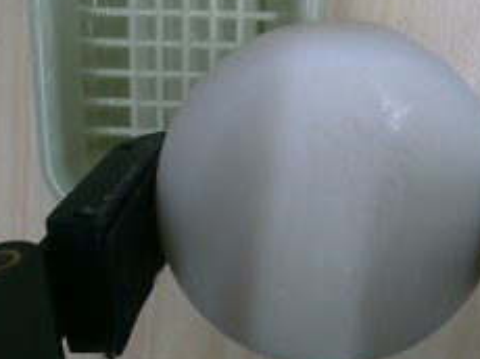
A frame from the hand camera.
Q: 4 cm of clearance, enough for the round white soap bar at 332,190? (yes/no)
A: no
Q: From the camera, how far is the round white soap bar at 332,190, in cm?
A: 7.3
